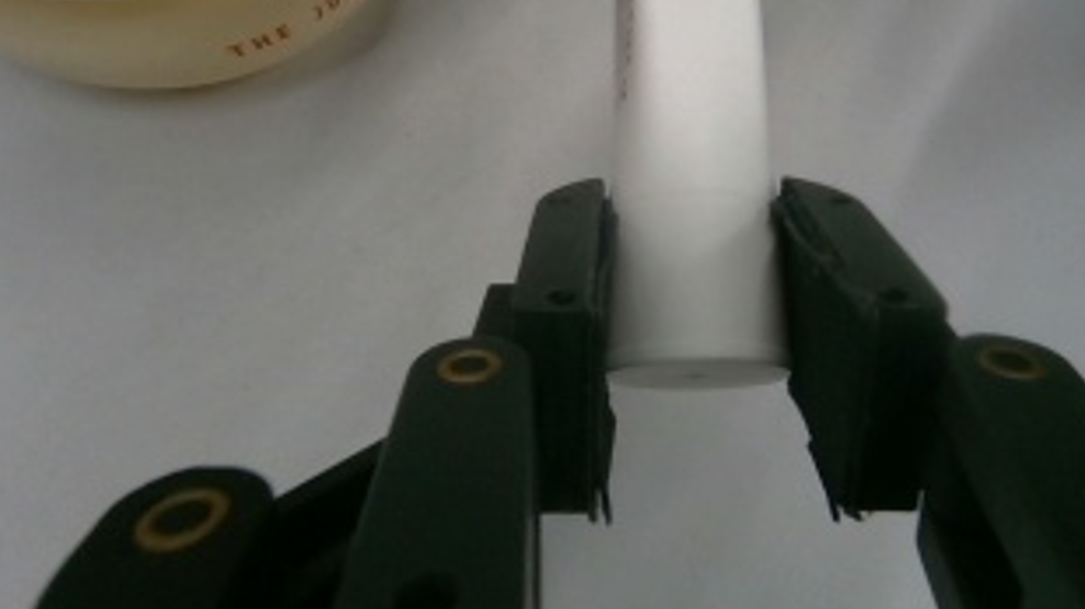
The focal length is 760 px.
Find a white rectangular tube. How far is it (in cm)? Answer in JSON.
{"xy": [698, 309], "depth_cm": 8.0}
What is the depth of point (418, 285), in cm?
15.9
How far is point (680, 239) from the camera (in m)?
0.08
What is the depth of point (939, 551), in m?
0.07
